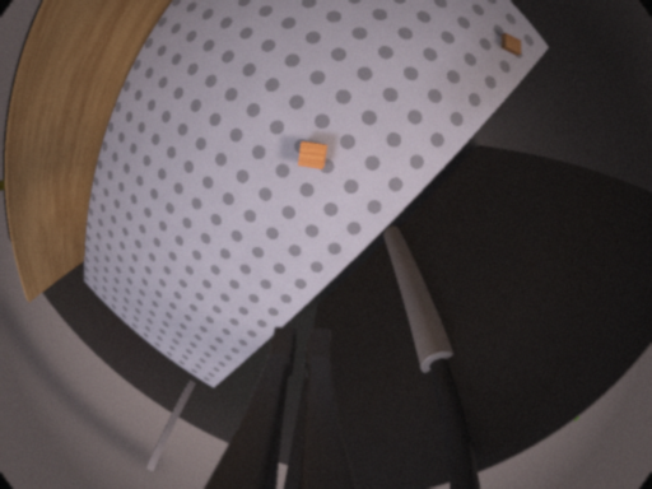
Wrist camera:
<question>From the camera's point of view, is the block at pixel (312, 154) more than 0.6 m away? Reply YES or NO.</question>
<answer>NO</answer>
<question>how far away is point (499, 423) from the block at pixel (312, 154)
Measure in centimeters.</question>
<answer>55.2 cm</answer>
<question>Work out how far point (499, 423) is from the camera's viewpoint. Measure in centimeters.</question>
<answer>27.8 cm</answer>
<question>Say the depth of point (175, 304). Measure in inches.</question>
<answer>20.7 in</answer>
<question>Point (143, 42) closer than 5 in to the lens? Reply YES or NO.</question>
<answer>NO</answer>
